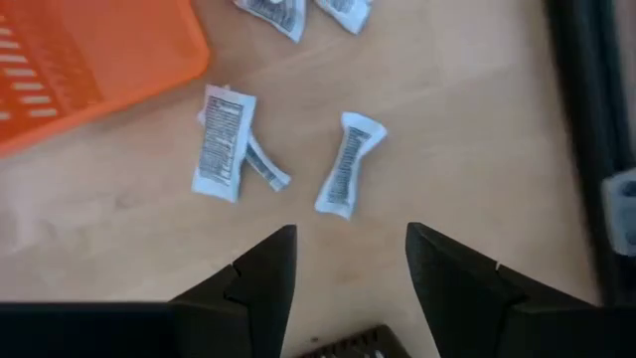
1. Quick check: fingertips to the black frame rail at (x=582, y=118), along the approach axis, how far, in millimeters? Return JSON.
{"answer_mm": 89}
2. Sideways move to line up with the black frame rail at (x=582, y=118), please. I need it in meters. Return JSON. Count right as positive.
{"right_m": 0.14}
